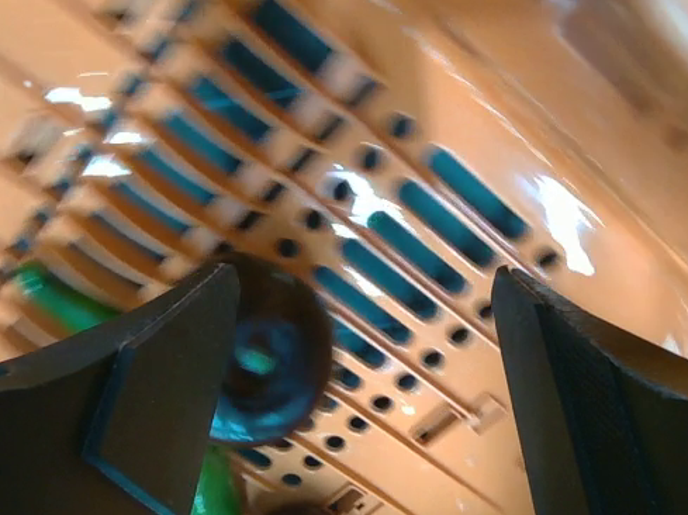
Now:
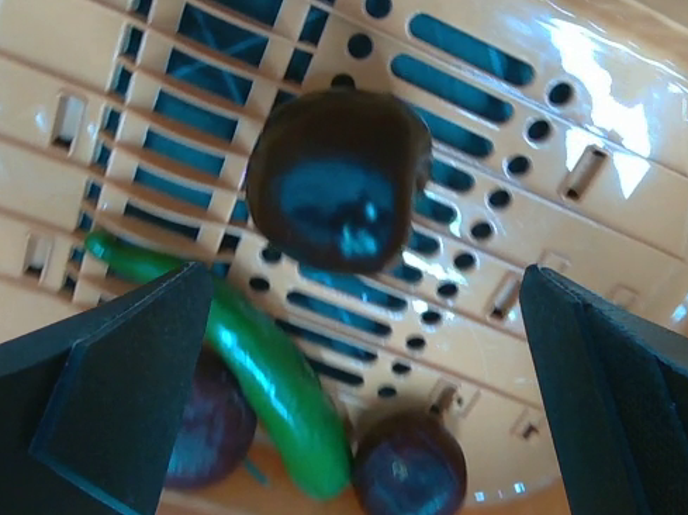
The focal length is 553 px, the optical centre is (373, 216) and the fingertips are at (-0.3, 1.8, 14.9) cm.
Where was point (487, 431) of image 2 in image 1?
out of view
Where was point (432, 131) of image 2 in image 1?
[411, 254]
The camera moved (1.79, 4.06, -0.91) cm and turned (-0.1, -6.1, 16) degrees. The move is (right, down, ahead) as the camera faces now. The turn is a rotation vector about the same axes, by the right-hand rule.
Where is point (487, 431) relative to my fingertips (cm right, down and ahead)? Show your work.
Same point in image 1: out of view, so can't triangulate
Estimated depth ~ 27.4 cm
Right of the camera = (x - centre x) * depth / focal length = (487 - 373) * 27.4 / 553 = 5.6 cm
Down from the camera = (y - centre y) * depth / focal length = (431 - 216) * 27.4 / 553 = 10.7 cm
From the fingertips = (right, down, depth) - fingertips = (5.6, 10.7, 27.4) - (-0.3, 1.8, 14.9) = (5.9, 8.9, 12.5) cm
Between the fingers? no
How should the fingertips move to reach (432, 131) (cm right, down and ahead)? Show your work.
Same point in image 1: (411, 254)
Lens distortion: small
Without the rotation = (411, 254) rotated by (0.1, 6.1, -16) degrees = (479, 233)
Shift in y = 233 - 131 = 102 px
Pixels from centre = 233 - 216 = 17 px
Depth = (focal length * move down - pixels from centre * move ahead) / shift = (553 * 4.06 - 17 * (-0.91)) / 102 = (2245.18 - (-15.47)) / 102 = 2260.65 / 102 = 22.2 cm
Right of the camera = (x - centre x) * depth / focal length = (432 - 373) * 22.2 / 553 = 2.4 cm
Down from the camera = (y - centre y) * depth / focal length = (131 - 216) * 22.2 / 553 = -3.4 cm
From the fingertips = (right, down, depth) - fingertips = (2.4, -3.4, 22.2) - (-0.3, 1.8, 14.9) = (2.7, -5.2, 7.3) cm
Between the fingers? no
